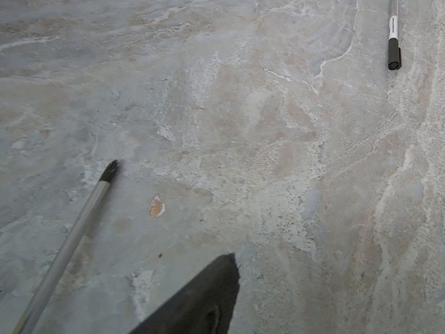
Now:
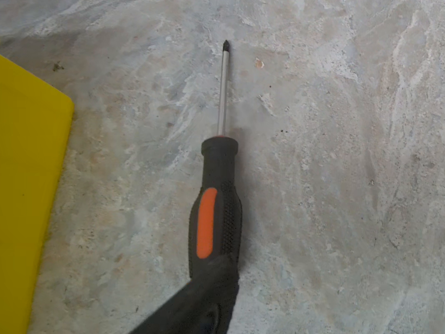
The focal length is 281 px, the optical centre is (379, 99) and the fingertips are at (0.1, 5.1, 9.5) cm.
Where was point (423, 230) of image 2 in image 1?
out of view
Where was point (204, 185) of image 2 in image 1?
out of view
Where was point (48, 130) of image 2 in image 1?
out of view
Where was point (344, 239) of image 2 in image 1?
out of view
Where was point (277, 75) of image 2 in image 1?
[181, 233]
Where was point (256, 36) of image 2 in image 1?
[170, 159]
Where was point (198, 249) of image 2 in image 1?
out of view
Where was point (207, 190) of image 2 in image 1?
out of view
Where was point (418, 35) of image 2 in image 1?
[412, 183]
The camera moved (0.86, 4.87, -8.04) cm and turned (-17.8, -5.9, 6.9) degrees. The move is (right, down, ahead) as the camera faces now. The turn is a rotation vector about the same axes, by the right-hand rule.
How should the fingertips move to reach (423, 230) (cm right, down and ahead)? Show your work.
Match in image 1: out of view, so can't triangulate
Depth ≈ 20.5 cm
Right of the camera ≈ 3.3 cm
Down from the camera ≈ 8.9 cm
From the fingertips = (right, down, depth) - fingertips = (3.3, 8.9, 20.5) - (0.1, 5.1, 9.5) = (3.2, 3.8, 11.0) cm
Would closing now pinch that exact spot? no
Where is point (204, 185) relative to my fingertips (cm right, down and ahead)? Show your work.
Match in image 1: out of view, so can't triangulate
Depth ≈ 19.1 cm
Right of the camera ≈ -11.8 cm
Down from the camera ≈ 5.4 cm
From the fingertips = (right, down, depth) - fingertips = (-11.8, 5.4, 19.1) - (0.1, 5.1, 9.5) = (-11.9, 0.3, 9.6) cm
Would closing now pinch that exact spot? no
